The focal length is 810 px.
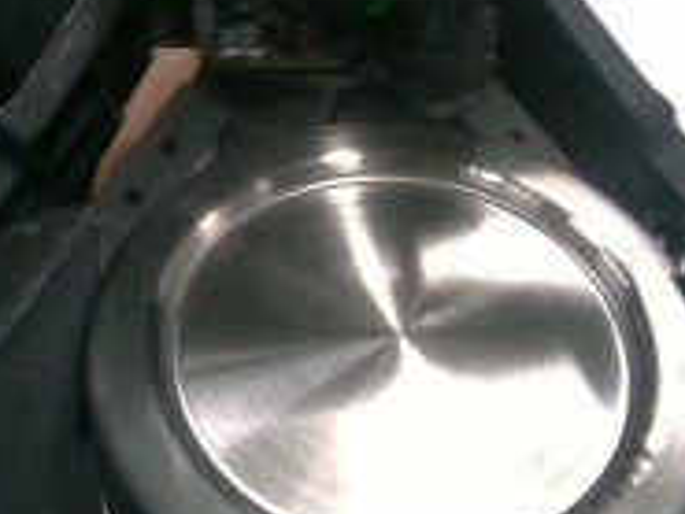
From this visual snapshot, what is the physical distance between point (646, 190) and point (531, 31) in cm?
3.4

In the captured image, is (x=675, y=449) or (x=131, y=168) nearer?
(x=675, y=449)

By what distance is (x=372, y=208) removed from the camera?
8.9 centimetres

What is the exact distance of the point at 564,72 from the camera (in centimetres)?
14.1

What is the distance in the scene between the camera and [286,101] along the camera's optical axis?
133 mm

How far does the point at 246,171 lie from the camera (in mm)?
90

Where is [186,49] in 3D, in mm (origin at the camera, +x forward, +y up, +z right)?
(144, 38, -28)

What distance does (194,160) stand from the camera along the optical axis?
127 mm

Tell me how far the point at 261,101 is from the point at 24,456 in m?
0.075

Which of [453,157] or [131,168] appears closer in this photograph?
[453,157]

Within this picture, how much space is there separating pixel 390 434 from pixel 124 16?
0.284ft

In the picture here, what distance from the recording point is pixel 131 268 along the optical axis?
0.084 m

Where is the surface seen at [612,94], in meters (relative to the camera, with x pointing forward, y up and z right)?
(0.136, 0.028, 0.046)

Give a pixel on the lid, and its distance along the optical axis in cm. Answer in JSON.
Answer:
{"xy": [398, 356], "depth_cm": 8.1}

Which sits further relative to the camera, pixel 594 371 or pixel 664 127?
pixel 664 127

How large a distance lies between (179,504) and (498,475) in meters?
0.029

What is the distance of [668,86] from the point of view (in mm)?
447

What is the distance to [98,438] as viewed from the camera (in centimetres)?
7.6
